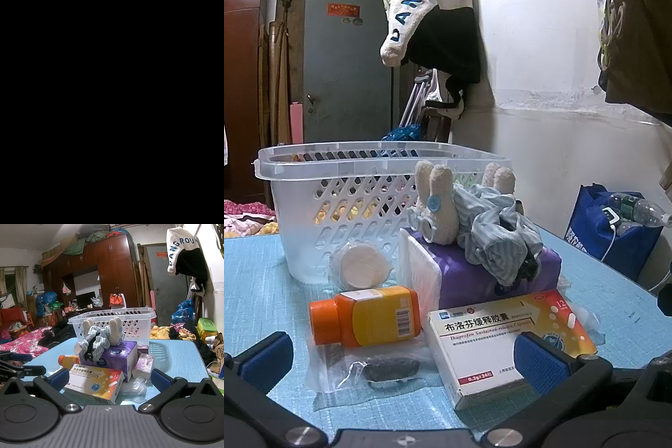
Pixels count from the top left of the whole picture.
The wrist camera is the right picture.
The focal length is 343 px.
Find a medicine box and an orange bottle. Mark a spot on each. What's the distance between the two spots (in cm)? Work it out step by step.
Medicine box: at (499, 336), depth ≈ 22.8 cm
Orange bottle: at (371, 317), depth ≈ 23.9 cm
Difference in the image plane ≈ 9.0 cm
Depth difference = 23.9 − 22.8 = 1.1 cm
Straight-line distance = √(difference in the image plane² + depth difference²) = √(9.0² + 1.1²) = 9.1 cm
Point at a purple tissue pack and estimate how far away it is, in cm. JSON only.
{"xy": [485, 276], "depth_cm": 24.8}
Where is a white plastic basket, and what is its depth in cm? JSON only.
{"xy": [357, 189], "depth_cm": 31.6}
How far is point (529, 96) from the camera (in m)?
1.10
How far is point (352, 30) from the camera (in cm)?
229.9
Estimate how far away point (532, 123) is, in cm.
111.5
